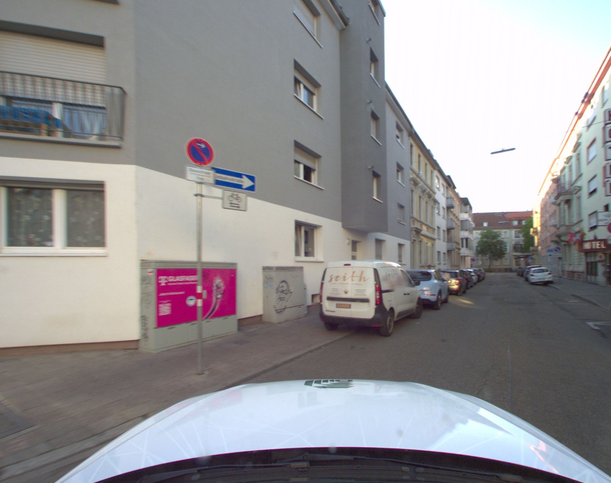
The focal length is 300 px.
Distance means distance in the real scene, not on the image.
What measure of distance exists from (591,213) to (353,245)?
22.0 m

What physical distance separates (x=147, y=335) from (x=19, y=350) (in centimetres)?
207

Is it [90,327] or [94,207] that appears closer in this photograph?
[90,327]

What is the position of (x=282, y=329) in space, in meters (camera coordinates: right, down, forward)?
(-0.56, 2.21, 7.41)

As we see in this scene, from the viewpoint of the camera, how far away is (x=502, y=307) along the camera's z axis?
35.3 ft

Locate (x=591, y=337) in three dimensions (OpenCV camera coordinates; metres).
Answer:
(6.32, 2.08, 5.96)

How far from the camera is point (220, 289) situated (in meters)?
6.66

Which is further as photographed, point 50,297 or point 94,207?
point 94,207

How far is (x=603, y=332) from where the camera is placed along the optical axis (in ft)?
20.9

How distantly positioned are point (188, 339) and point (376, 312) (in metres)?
3.94

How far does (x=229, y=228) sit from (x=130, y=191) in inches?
91.2

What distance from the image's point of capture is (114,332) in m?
5.53

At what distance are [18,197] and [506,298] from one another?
18.0 metres

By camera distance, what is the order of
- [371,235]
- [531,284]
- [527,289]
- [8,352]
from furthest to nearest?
[531,284] > [527,289] > [371,235] > [8,352]

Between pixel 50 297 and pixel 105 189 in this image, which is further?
pixel 105 189

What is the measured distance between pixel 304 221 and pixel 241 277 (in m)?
3.43

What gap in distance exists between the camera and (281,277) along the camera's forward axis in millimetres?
8446

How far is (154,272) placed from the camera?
555cm

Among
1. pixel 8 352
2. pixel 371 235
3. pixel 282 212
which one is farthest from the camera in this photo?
pixel 371 235

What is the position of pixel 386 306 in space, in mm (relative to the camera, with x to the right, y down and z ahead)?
(1886, 1482, 6586)

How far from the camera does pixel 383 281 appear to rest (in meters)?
6.69

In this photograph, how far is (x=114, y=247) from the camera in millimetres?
5670

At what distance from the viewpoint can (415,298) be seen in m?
8.71
